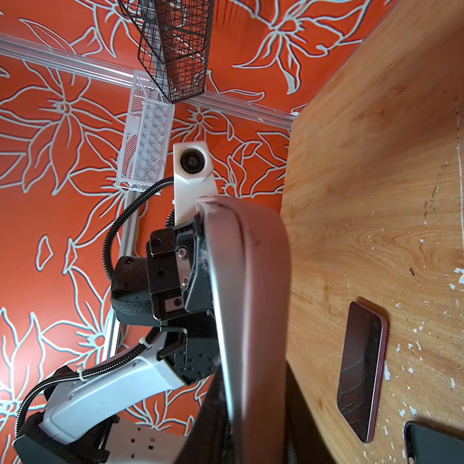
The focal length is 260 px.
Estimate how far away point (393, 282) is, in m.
0.316
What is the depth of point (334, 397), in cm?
39.6
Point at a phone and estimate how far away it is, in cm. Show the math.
Position in the image: (364, 348)
Opposite edges: (353, 431), (369, 309)
Apparent span = sqrt((369 - 353)**2 + (431 - 309)**2) = 123 px
Physical span ~ 14.9 cm
Depth = focal length * physical span / apparent span = 260 * 14.9 / 123 = 31.5 cm
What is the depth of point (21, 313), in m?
0.673
